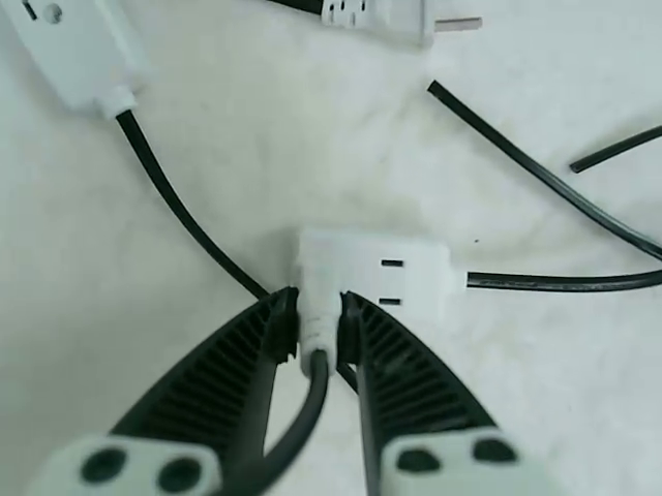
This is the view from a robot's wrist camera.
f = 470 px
i need the depth for the surface at (229,94)
Roughly is fine. -> 17 centimetres.
The surface at (507,179) or the surface at (258,384): which one is nearer the camera? -> Looks like the surface at (258,384).
Would you say the surface at (245,265) lies more than 40 centimetres from where the camera is? -> nope
Let me check the distance from the surface at (491,388) to the surface at (174,112). Roughly is fine. -> About 15 centimetres, straight-line.
How far back from the lens is the surface at (204,396)? Roughly is fine. -> Around 9 centimetres.
What's the distance to the surface at (491,388) from the camera position? Roughly is fine. -> The surface at (491,388) sits about 17 centimetres away.
I want to know how far the surface at (507,179) is from the surface at (229,94). Roughly is fine. -> That's roughly 10 centimetres.
